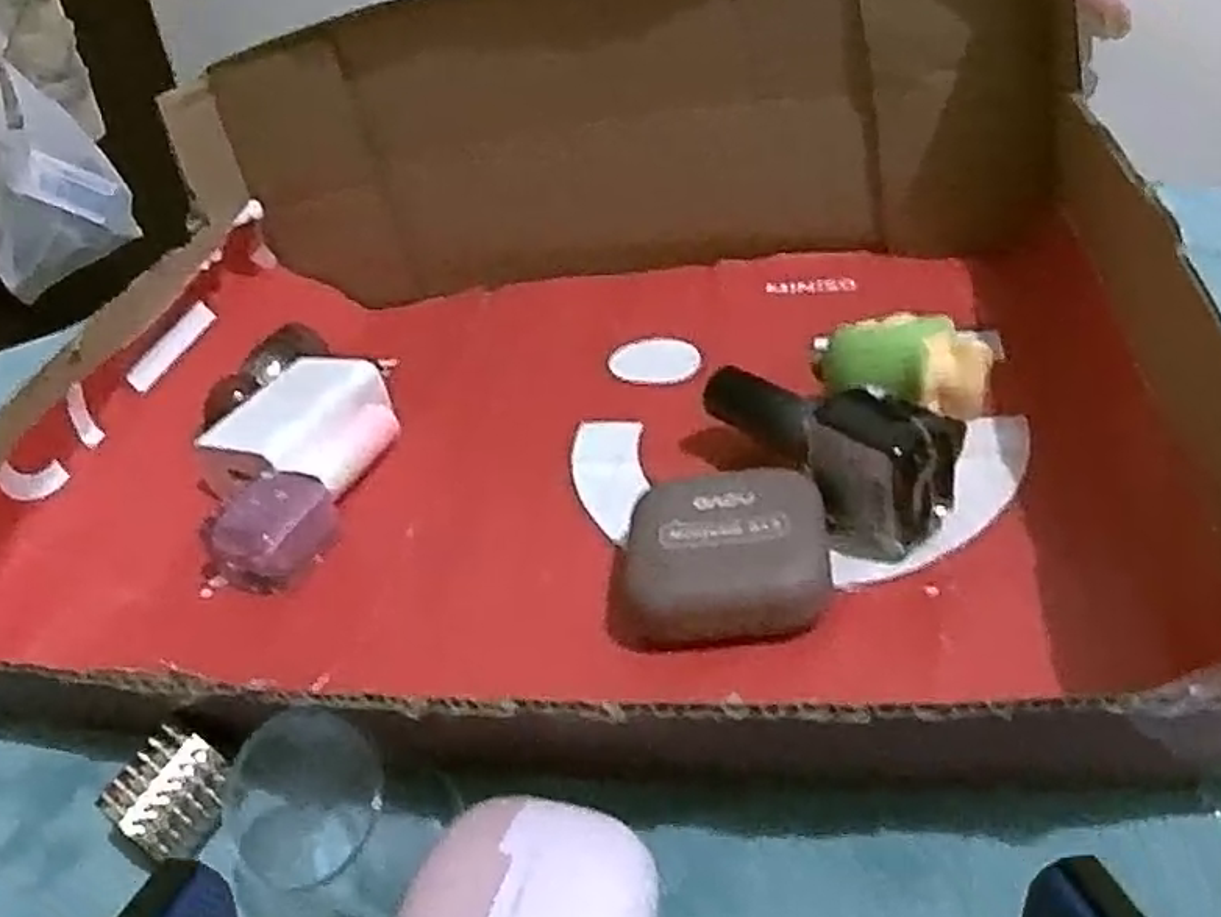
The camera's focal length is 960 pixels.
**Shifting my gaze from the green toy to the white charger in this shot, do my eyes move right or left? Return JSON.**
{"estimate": "left"}

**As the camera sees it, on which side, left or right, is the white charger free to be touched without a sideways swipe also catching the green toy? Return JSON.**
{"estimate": "left"}

